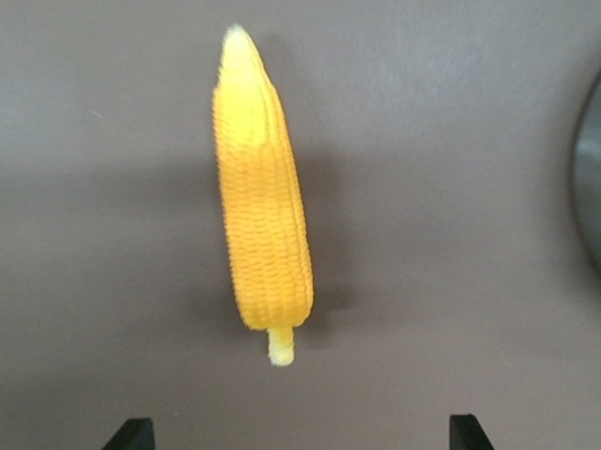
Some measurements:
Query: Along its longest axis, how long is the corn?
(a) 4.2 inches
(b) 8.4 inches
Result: b
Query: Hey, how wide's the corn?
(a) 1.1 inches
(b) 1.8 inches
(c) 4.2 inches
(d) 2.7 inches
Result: b
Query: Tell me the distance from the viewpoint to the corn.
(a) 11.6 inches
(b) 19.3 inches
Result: a
